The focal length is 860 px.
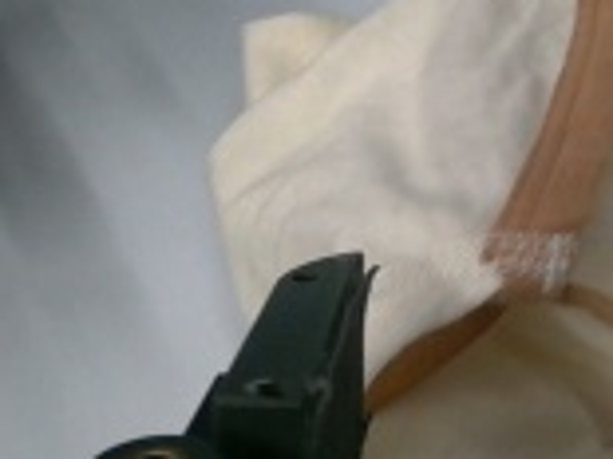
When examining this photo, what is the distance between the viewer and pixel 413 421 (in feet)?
0.49

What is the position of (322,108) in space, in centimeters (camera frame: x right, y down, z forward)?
(0.4, -2.3, 16.9)

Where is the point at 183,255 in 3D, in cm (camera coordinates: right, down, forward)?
(-2.8, 0.6, 20.9)

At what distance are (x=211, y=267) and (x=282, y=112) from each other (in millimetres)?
47

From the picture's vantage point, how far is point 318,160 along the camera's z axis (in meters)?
0.16

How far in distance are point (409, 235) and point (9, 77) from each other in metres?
0.18

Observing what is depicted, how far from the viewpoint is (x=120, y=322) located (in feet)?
0.68

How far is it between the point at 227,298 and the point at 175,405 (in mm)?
26

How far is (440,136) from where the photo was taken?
148 mm

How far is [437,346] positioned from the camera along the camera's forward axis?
0.14 meters

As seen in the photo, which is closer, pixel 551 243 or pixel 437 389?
pixel 551 243

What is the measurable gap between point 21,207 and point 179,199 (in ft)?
0.16

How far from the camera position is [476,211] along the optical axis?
5.40 inches

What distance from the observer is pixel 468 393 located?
149 mm

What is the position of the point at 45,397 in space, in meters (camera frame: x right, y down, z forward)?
(-0.058, 0.038, 0.204)

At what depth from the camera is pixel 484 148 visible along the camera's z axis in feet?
0.47

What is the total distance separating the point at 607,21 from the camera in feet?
0.47

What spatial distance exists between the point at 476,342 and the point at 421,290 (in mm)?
30

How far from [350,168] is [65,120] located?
12.9 cm
